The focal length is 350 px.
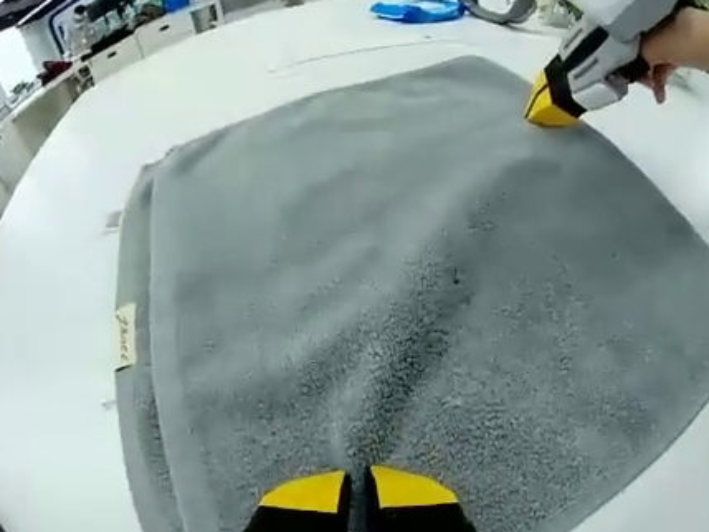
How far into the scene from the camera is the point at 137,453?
12.1 centimetres

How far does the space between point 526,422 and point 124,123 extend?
1.745 ft

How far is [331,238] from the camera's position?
0.557 feet

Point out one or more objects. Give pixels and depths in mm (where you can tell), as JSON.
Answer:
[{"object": "grey terry towel", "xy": [417, 281], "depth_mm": 141}, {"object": "white table", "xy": [53, 256]}]

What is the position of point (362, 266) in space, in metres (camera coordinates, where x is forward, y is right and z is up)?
(0.154, 0.004, 0.000)

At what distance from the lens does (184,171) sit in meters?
0.221

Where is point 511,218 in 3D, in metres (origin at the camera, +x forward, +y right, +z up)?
(0.163, 0.078, 0.025)

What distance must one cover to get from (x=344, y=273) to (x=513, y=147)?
0.490 ft

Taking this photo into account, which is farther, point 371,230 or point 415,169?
point 415,169

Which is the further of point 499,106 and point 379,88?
point 379,88

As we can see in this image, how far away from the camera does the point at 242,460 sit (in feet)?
0.370

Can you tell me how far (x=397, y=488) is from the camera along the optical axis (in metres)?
0.082

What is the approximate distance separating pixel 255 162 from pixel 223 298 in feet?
0.348

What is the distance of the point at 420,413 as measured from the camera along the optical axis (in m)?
0.115

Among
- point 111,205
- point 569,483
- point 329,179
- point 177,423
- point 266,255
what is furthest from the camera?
point 111,205

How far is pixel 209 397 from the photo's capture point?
12.9 centimetres

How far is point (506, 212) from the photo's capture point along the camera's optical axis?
0.545 ft

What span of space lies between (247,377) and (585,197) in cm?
21.1
